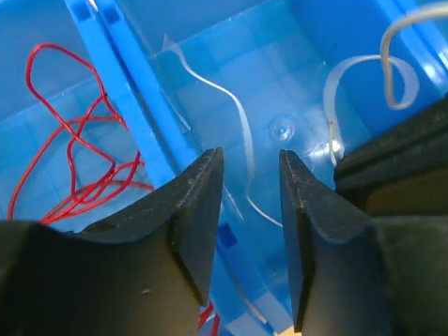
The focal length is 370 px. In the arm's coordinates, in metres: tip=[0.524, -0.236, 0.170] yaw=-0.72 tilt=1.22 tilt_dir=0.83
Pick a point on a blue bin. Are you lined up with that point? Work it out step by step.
Blue bin: pixel (39, 7)
Where the gripper would land if lowered vertically: (249, 196)
Error right in the image ≈ -0.117 m
Error up in the image ≈ 0.090 m
Image right, in the arm's axes = (cos(yaw), sin(yaw)) = (cos(-0.72), sin(-0.72)) = (0.752, -0.659)
Image up, in the arm's axes = (-sin(yaw), cos(yaw)) = (0.659, 0.752)
Move = error right × image right + error up × image up = -0.117 × (0.752, -0.659) + 0.090 × (0.659, 0.752) = (-0.029, 0.145) m
Goal = tip + move = (0.524, -0.236) + (-0.029, 0.145) = (0.495, -0.091) m
Distance to move = √((-0.029)² + 0.145²) = 0.148 m
Lined up (within 0.02 m)? 0.148 ≥ 0.02, so no
